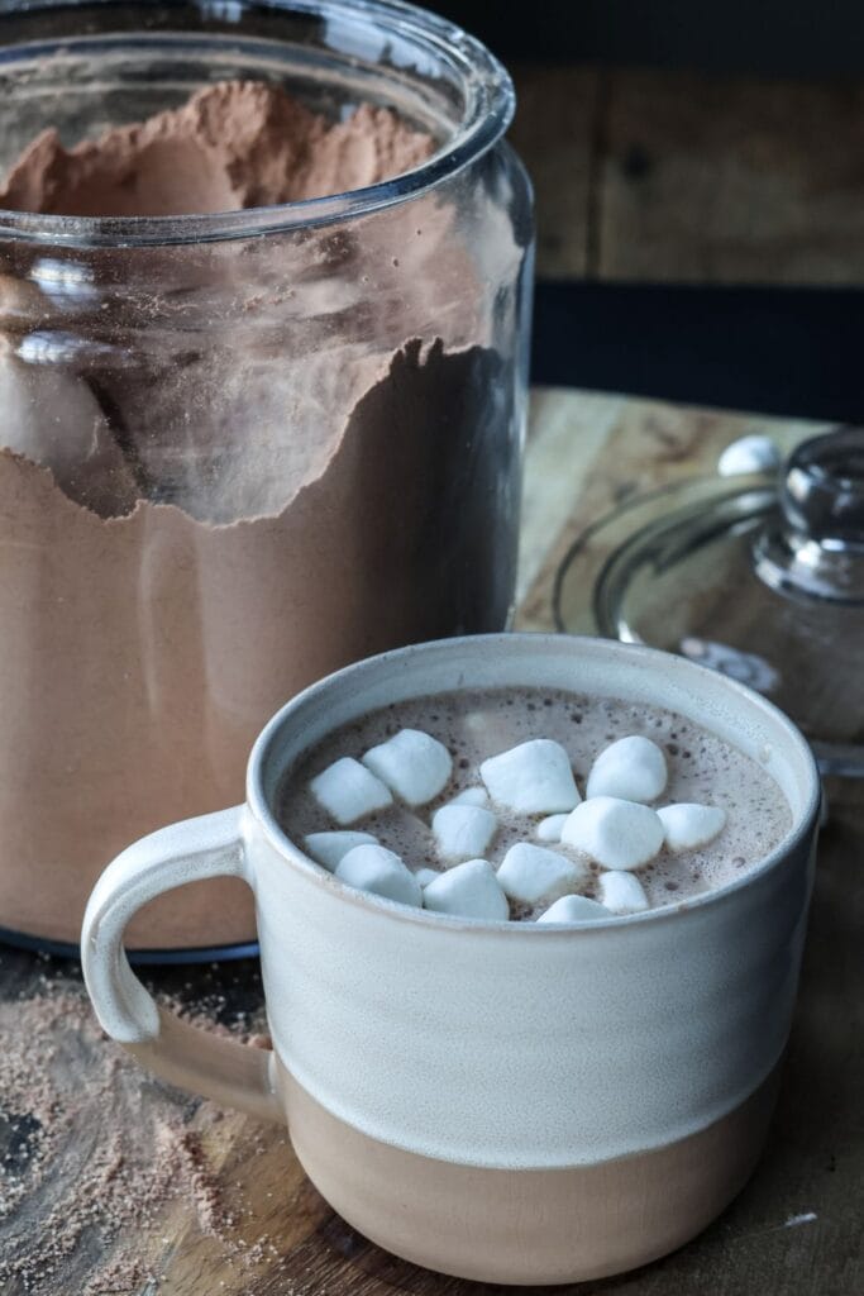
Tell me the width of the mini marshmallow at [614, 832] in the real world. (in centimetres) It's about 1.1 cm across.
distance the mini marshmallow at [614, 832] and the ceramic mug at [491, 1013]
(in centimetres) About 4.3 cm, straight-line.
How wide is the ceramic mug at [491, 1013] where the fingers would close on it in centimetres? I'd say 11.3 cm.
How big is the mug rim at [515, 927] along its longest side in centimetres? Estimated 9.1 cm.
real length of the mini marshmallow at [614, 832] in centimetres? Around 1.6 cm long.
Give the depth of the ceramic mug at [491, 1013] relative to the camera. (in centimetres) About 43.9 cm from the camera.
